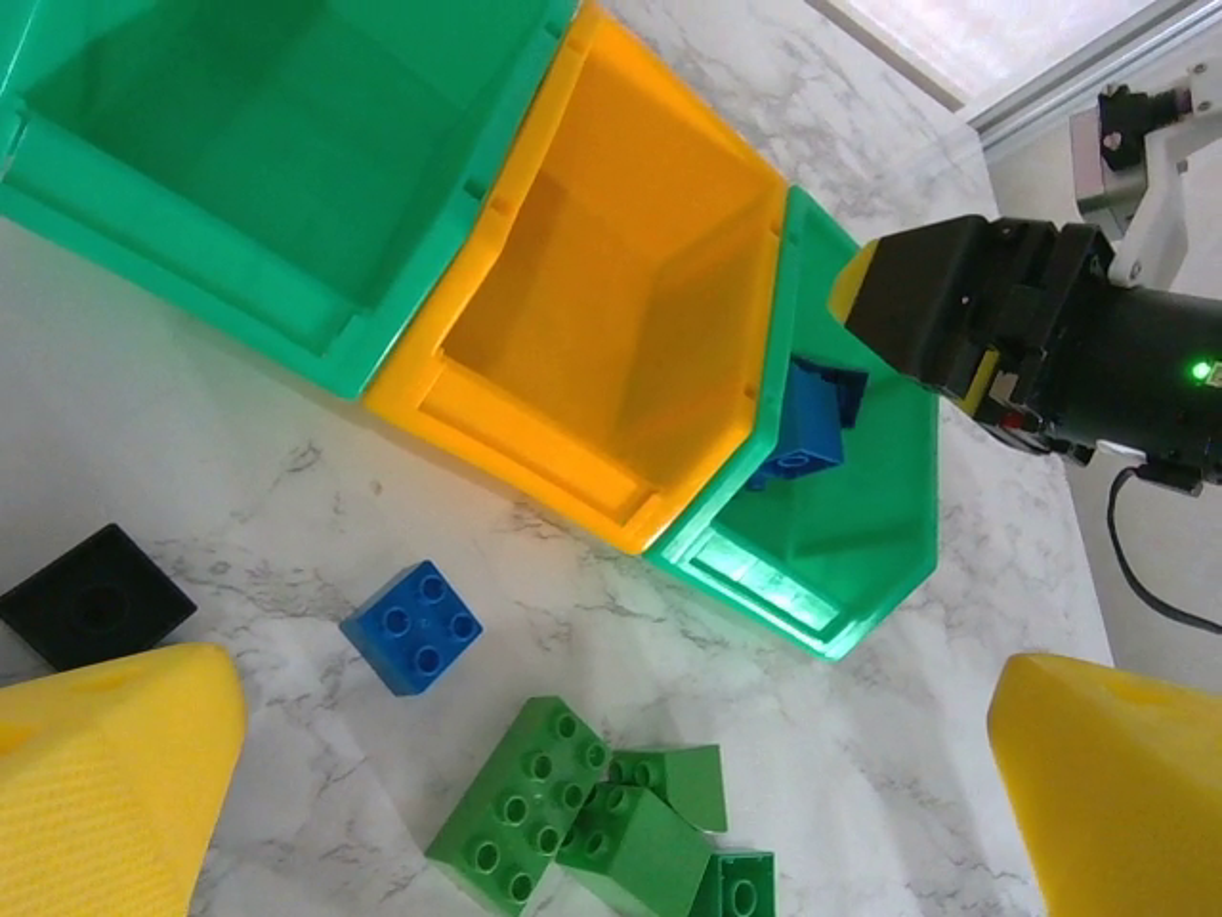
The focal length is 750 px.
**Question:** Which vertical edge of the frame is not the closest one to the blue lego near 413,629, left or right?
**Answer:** right

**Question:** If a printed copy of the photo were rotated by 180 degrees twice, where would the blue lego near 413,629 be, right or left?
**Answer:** left

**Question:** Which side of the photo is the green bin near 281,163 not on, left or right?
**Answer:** right

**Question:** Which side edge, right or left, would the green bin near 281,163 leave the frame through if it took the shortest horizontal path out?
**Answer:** left

